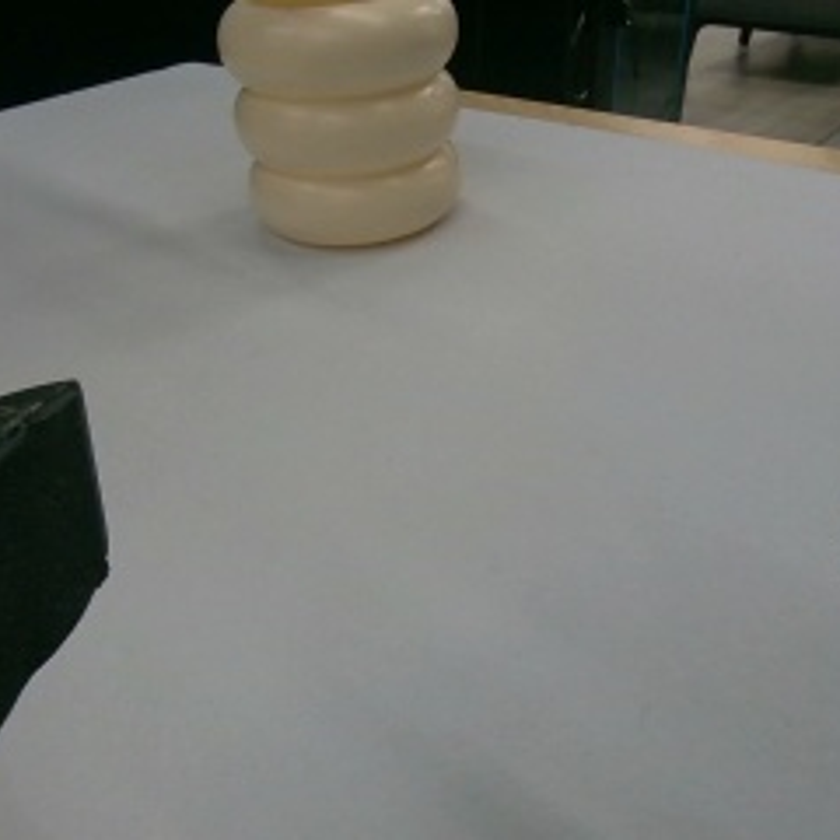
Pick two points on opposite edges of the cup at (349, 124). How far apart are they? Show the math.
Physical span ≈ 9.4 cm
Endpoints: (236, 124), (453, 124)
Apparent span = 453 − 236 = 217 px
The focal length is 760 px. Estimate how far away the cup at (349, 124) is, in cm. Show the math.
Distance from the camera = focal length × physical span ÷ apparent span = 760 × 9.4 ÷ 217 = 32.9 cm
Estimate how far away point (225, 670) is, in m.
0.171
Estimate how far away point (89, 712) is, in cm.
16.5
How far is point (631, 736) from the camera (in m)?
0.152
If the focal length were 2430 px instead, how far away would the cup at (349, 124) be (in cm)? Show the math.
Distance from the camera = focal length × physical span ÷ apparent span = 2430 × 9.4 ÷ 217 = 105.3 cm
